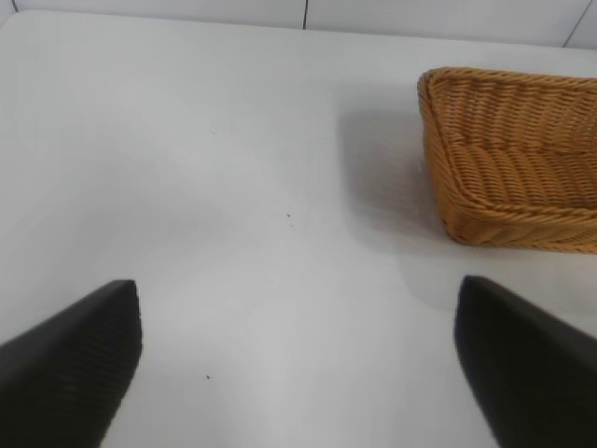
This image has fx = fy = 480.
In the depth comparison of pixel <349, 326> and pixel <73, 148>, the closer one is pixel <349, 326>.
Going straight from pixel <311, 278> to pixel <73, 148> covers 28.1 centimeters.
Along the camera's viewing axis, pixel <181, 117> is 54.1 centimeters out.
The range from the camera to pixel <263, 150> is 51.9 centimeters.
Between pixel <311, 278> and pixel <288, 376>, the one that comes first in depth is pixel <288, 376>.
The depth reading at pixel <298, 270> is 42.9 centimeters.
